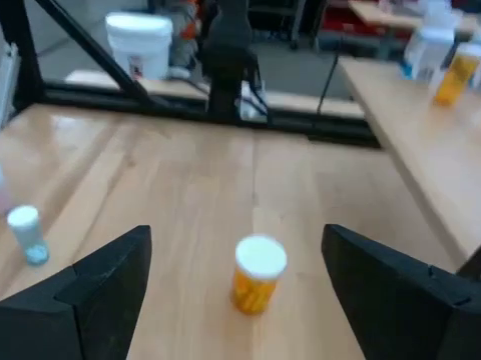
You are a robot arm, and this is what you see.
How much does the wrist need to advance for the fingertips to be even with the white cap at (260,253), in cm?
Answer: 14.6
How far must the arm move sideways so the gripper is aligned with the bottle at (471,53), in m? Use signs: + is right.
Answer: 0.269
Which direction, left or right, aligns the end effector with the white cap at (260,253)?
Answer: right
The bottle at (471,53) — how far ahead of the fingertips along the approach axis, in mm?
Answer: 267
